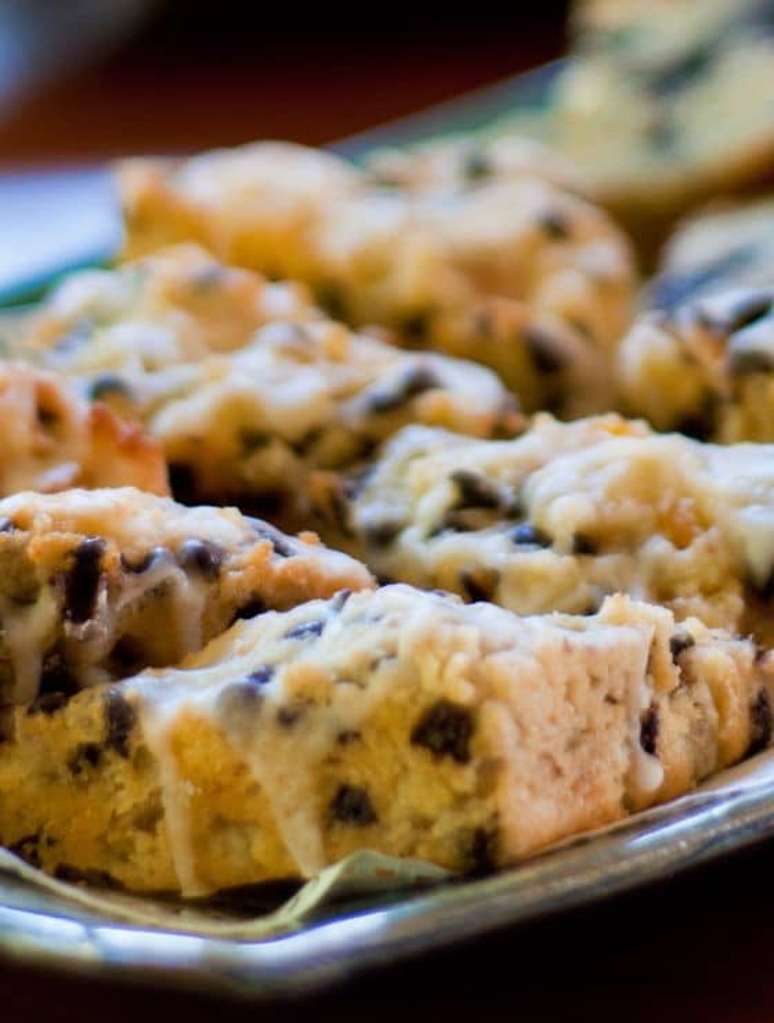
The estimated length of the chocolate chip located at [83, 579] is 1.0 cm.
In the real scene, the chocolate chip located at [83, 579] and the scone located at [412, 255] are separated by 12.7 cm, point to point.
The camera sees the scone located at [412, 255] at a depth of 37.3 cm.
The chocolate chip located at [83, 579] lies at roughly 26.4 cm from the camera.
